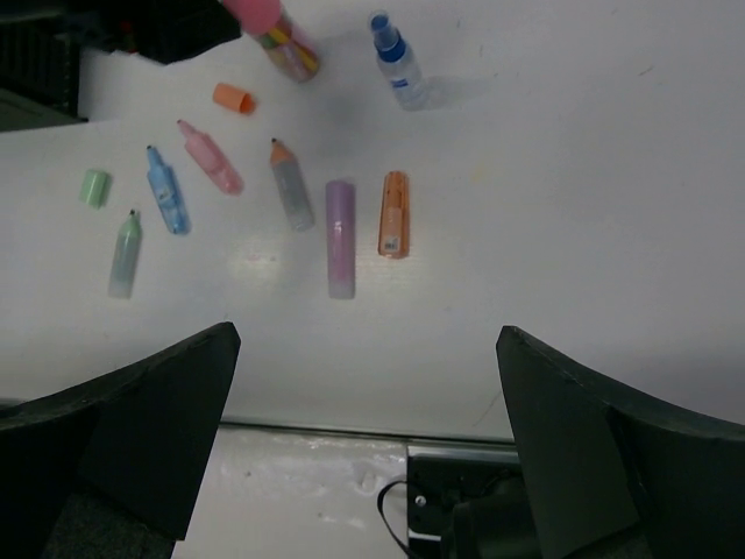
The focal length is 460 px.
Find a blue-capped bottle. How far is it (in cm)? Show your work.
Position in the image: (397, 63)
Edges: (380, 67), (413, 53)
Size in the image = sqrt((413 - 380)^2 + (67 - 53)^2) = 36 px
Real size: about 3.0 cm
Depth = focal length * real size / size in the image = 460 * 3.0 / 36 = 38.3 cm
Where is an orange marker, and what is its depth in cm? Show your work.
Position in the image: (394, 214)
Edges: (394, 171), (394, 257)
Size in the image = 257 - 171 = 86 px
Real size: about 8.5 cm
Depth = focal length * real size / size in the image = 460 * 8.5 / 86 = 45.5 cm
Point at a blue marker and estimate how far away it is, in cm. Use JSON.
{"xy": [161, 177], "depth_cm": 51.4}
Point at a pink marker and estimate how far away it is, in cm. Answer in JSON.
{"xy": [200, 146], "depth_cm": 50.4}
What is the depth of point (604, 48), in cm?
41.1
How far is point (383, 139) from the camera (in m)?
0.461
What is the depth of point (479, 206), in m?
0.435
